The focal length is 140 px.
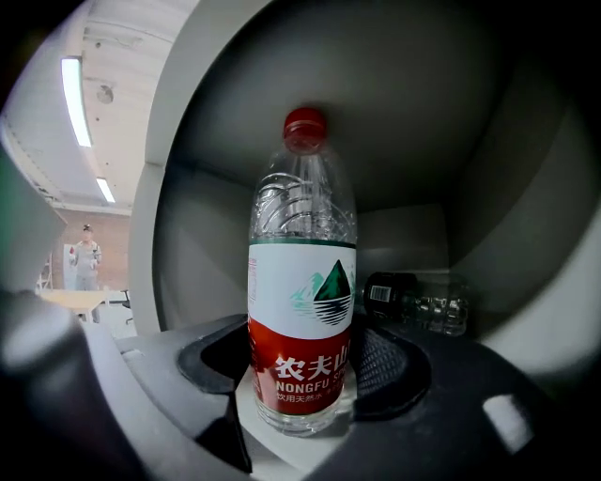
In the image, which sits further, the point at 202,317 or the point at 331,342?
the point at 202,317

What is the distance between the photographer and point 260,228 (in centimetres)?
6.6

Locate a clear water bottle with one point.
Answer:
(302, 283)

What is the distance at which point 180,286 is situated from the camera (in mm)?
133

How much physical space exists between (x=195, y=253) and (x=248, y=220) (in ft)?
0.286

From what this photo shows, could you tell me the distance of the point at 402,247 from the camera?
0.279 m

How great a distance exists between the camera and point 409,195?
222mm

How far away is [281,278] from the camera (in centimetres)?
5.7

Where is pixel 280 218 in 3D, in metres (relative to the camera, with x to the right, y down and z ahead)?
(-0.009, -0.011, 0.062)

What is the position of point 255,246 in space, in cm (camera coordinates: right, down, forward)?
(-2.2, 0.2, 6.6)

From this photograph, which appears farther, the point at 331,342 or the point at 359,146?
the point at 359,146

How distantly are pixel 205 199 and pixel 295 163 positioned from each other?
14.9cm

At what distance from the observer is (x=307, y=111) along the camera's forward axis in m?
0.083

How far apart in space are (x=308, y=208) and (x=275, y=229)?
0.017 metres

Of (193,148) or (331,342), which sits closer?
(331,342)

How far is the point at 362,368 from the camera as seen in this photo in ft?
0.199

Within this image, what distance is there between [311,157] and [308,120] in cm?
4.1

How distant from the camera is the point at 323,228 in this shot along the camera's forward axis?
2.40 inches
